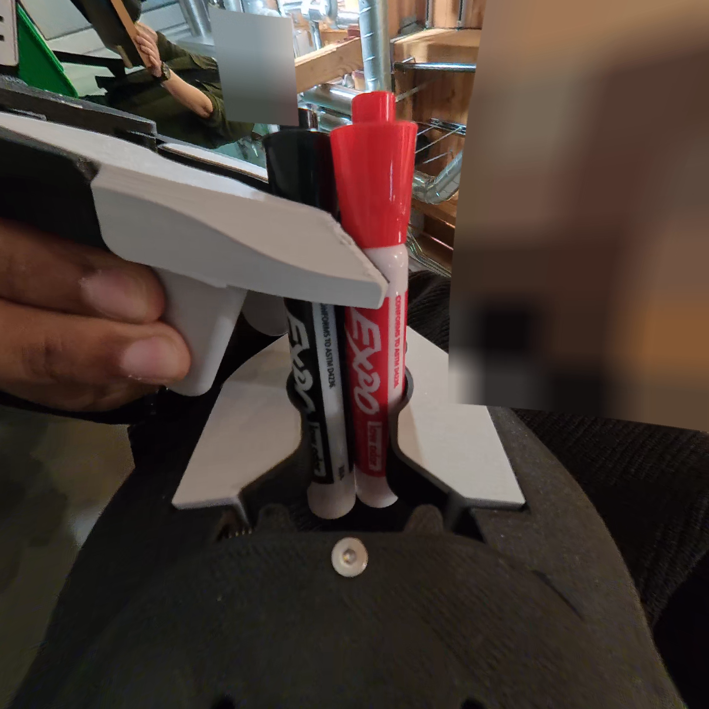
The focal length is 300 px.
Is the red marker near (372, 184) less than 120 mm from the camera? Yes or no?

Yes

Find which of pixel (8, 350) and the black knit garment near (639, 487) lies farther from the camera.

The black knit garment near (639, 487)

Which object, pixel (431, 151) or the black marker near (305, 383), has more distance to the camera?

Pixel (431, 151)

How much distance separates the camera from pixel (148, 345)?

71 mm

